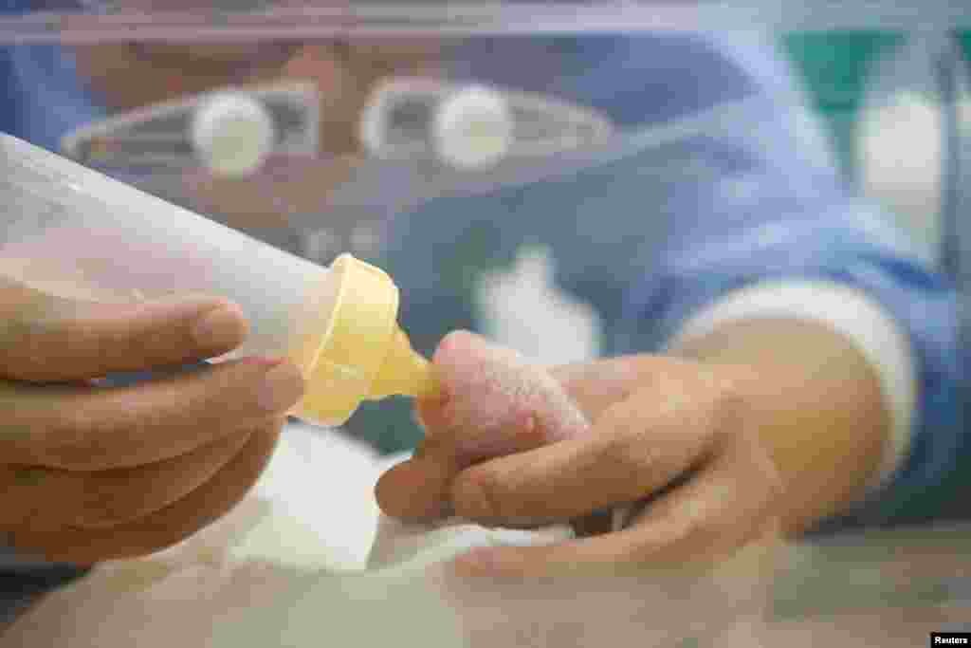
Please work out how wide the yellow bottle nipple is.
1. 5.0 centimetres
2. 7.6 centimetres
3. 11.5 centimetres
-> 1. 5.0 centimetres
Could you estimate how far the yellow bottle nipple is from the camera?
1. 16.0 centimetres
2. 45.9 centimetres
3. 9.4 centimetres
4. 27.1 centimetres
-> 2. 45.9 centimetres
